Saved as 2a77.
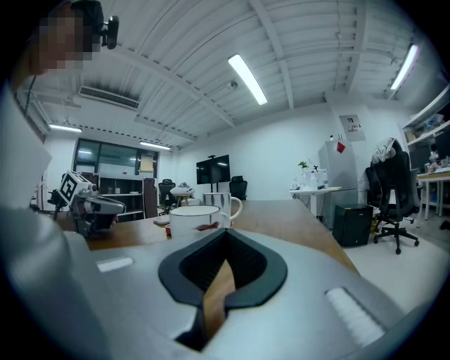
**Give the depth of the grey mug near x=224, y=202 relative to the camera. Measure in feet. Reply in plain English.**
Along the camera's viewing axis, the grey mug near x=224, y=202 is 0.8 ft out.

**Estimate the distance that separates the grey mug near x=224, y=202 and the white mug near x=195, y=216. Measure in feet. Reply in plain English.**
From the grey mug near x=224, y=202 to the white mug near x=195, y=216 it is 0.5 ft.

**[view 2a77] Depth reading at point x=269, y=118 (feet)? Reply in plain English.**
The image puts point x=269, y=118 at a depth of 8.4 ft.

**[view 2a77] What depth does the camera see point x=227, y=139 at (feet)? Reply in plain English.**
From where the picture was taken, point x=227, y=139 is about 10.7 ft away.

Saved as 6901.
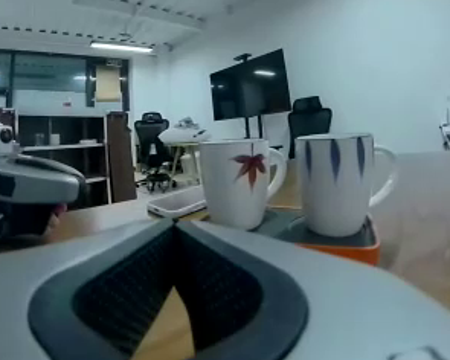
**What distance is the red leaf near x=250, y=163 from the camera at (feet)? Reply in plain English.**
The red leaf near x=250, y=163 sits 0.8 ft from the camera.

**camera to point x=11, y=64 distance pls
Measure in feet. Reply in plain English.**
Point x=11, y=64 sits 9.4 ft from the camera.

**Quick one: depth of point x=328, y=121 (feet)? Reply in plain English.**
Point x=328, y=121 appears at a camera distance of 7.7 ft.

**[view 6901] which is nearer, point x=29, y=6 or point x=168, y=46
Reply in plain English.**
Weighing point x=29, y=6 against point x=168, y=46 for camera distance, the nearer is point x=29, y=6.

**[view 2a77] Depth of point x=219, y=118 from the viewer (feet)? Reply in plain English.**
Point x=219, y=118 has a depth from the camera of 9.8 ft.

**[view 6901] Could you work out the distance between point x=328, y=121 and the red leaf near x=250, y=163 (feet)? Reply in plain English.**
From point x=328, y=121 to the red leaf near x=250, y=163 it is 8.0 ft.

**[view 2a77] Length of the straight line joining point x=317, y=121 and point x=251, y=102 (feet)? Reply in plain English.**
In the real scene, point x=317, y=121 and point x=251, y=102 are separated by 5.5 ft, point to point.

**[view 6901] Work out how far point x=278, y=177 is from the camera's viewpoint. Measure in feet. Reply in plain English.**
The estimated depth of point x=278, y=177 from the camera is 0.9 ft.

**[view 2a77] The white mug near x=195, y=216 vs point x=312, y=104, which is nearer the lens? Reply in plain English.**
From the camera's viewpoint, the closer of the white mug near x=195, y=216 and point x=312, y=104 is the white mug near x=195, y=216.

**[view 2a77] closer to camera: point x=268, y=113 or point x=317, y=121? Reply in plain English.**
Between point x=268, y=113 and point x=317, y=121, the lens is nearest to point x=317, y=121.

